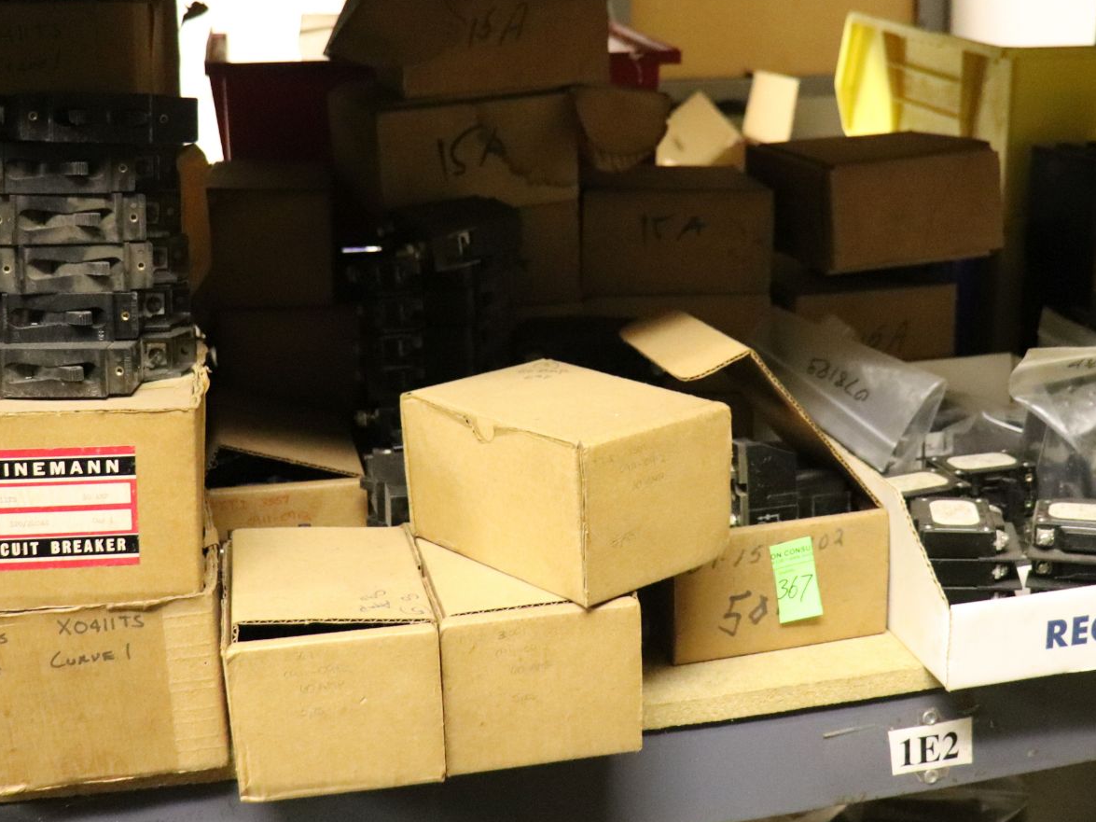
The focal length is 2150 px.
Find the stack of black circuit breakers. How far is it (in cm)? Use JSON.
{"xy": [70, 241], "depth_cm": 125.3}
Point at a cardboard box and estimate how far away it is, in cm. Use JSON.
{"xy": [1088, 606], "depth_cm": 134.6}
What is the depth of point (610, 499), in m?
1.237
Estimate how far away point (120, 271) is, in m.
1.260
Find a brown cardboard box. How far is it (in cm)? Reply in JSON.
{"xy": [743, 564], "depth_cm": 137.9}
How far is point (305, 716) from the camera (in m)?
1.222
